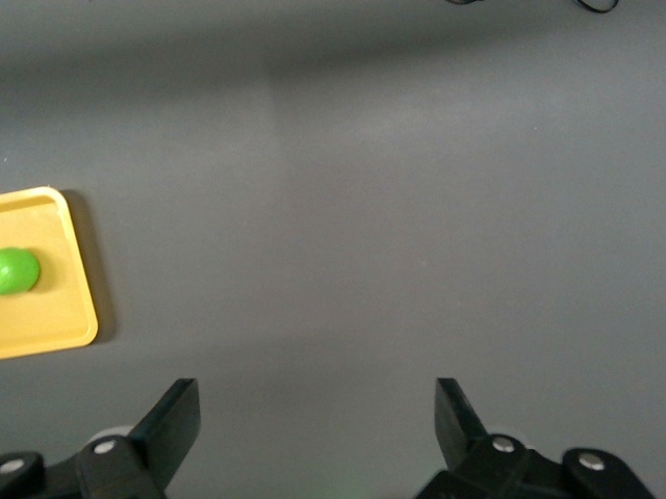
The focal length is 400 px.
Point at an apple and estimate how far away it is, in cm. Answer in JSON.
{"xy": [18, 270], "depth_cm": 63.0}
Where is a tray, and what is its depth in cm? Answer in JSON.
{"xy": [57, 312], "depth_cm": 68.8}
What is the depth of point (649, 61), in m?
0.58
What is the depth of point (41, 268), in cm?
67.9
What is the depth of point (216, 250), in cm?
66.0
